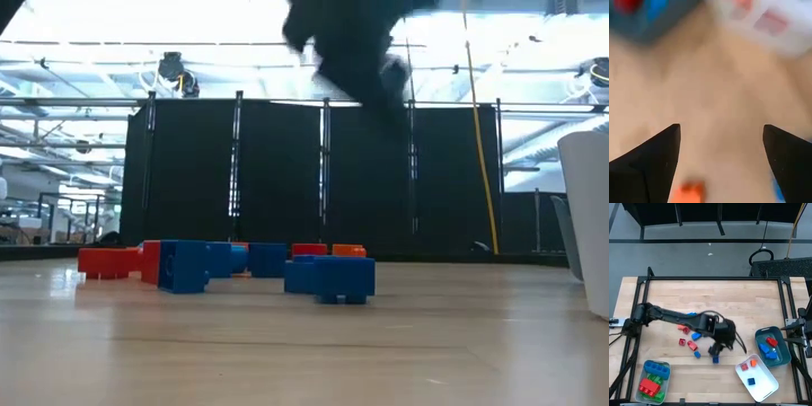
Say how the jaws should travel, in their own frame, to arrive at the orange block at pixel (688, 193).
3.0 centimetres left, 10.2 centimetres down and 5.3 centimetres forward
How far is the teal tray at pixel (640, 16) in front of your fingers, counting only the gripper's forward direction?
19.3 centimetres
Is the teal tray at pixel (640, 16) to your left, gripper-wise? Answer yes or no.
yes
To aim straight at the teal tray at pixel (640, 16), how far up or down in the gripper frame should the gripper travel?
8.4 centimetres up
